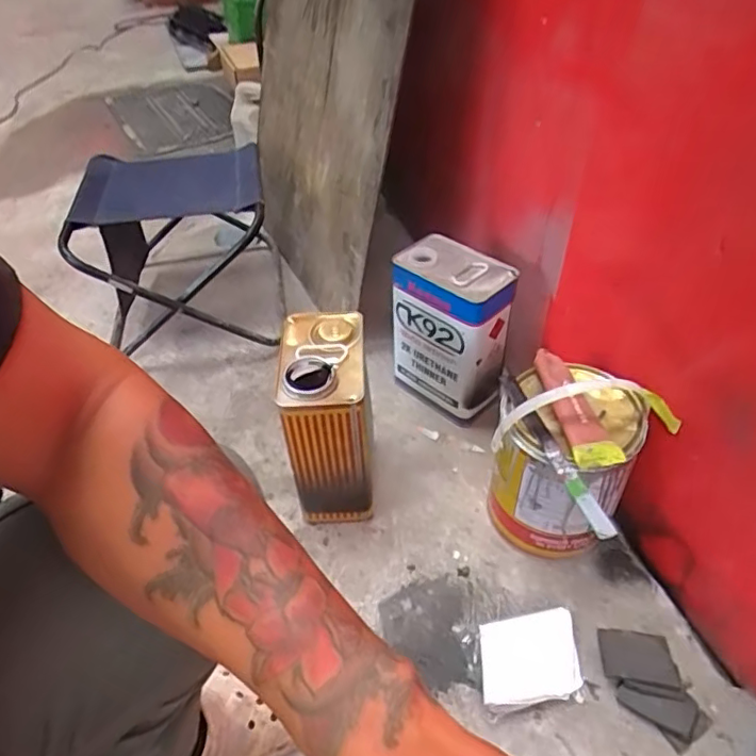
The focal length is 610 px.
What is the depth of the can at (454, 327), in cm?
96.7
